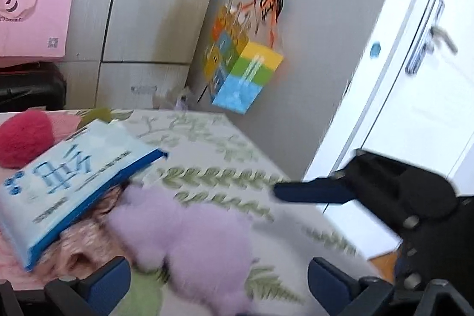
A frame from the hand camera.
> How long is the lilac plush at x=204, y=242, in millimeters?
A ruler laid along the lilac plush at x=204, y=242 would read about 96 mm.
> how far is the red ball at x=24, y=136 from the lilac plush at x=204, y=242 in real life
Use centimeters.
The estimated distance from the red ball at x=24, y=136 to the lilac plush at x=204, y=242 is 17.9 cm.
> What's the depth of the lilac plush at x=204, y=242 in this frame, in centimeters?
Along the camera's viewing axis, the lilac plush at x=204, y=242 is 19.9 cm out.
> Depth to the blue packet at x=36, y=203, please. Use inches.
Relative to the camera, the blue packet at x=36, y=203 sits at a depth of 7.3 in.
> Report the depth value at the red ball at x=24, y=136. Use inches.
Relative to the camera, the red ball at x=24, y=136 sits at a depth of 9.3 in.
